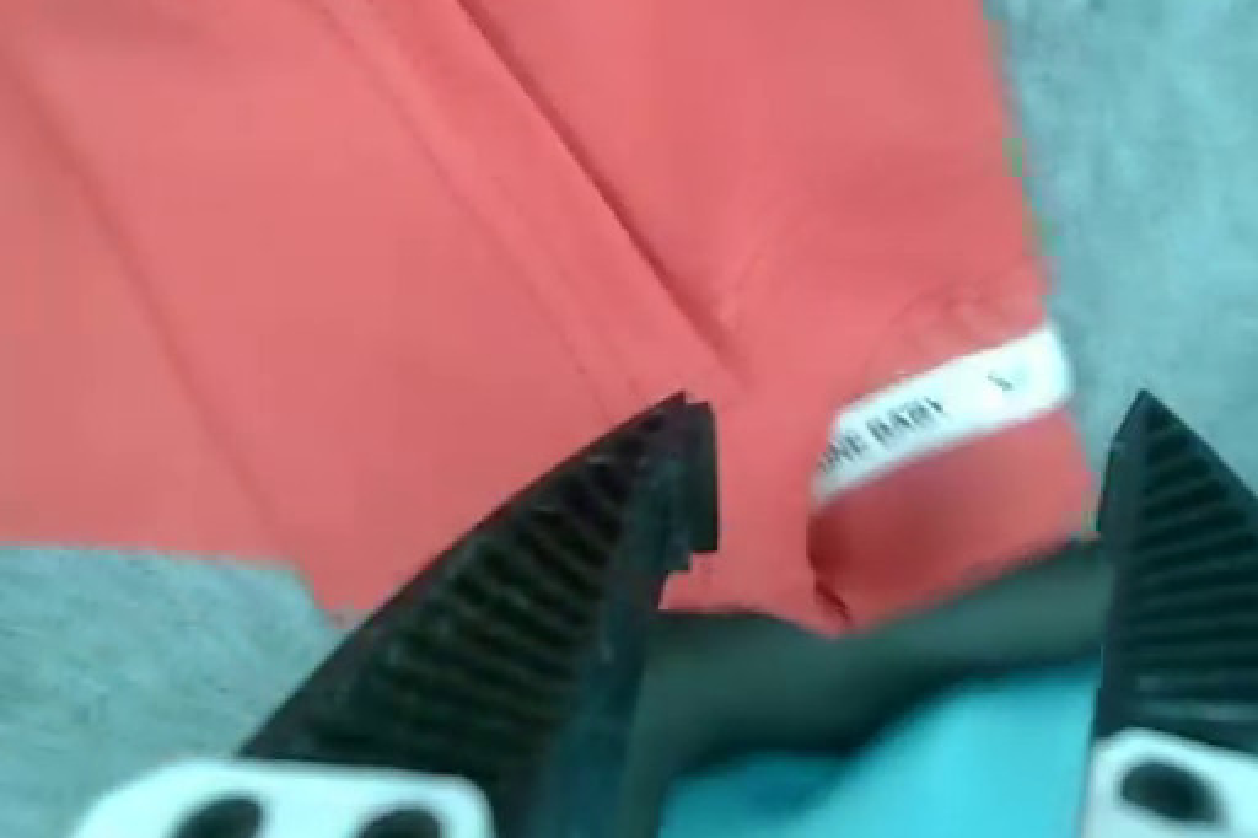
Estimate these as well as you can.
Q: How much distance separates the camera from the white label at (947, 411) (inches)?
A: Looks like 7.1 inches.
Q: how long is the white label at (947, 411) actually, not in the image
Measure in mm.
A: Estimated 43 millimeters.
